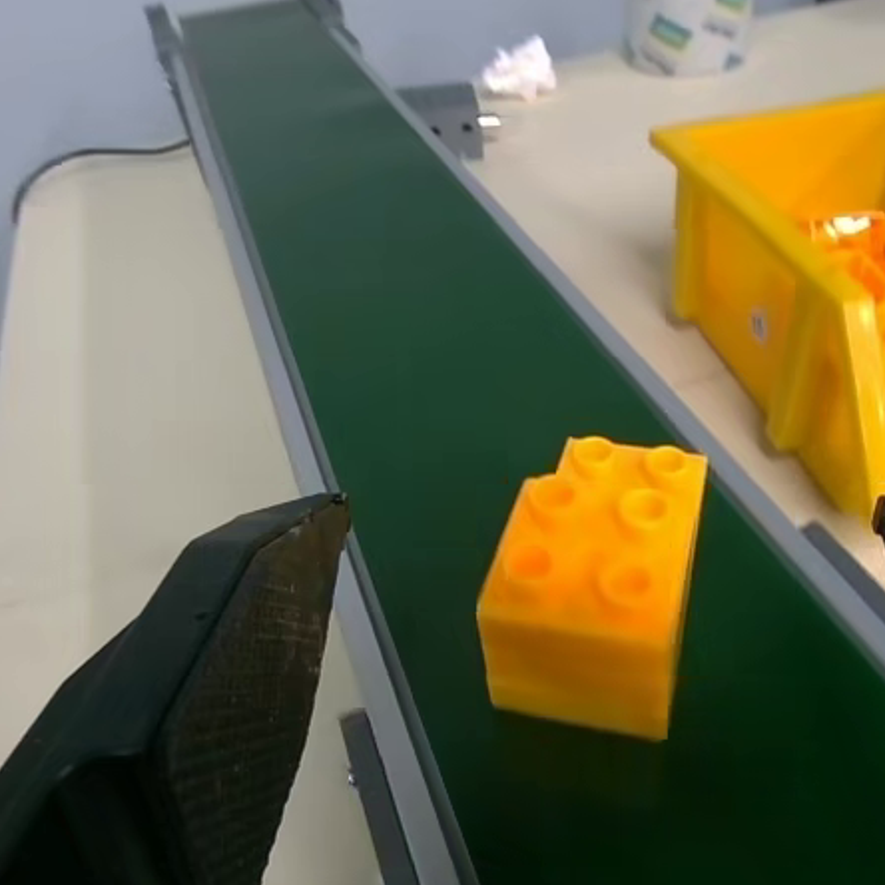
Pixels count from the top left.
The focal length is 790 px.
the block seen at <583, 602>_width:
2.9 centimetres
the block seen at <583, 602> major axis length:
4.6 centimetres
